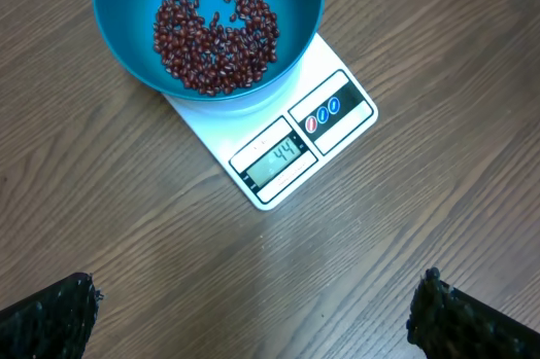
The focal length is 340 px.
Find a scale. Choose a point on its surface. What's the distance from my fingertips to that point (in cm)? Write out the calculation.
Where the fingertips would meet: pixel (256, 293), depth ~ 9.5 cm
Scale: pixel (275, 132), depth ~ 31.4 cm
Forward = object depth - fingertip depth = 31.4 - 9.5 = 21.9 cm
Right of the fingertips ~ 1.6 cm
Down from the fingertips ~ -7.4 cm
Total distance = sqrt(forward**2 + right**2 + down**2) = sqrt(21.9**2 + 1.6**2 + (-7.4)**2) = 23.2 cm
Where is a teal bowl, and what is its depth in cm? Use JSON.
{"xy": [127, 7], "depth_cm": 27.1}
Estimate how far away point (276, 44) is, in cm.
29.9
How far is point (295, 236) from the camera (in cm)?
32.9
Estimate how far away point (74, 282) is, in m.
0.09
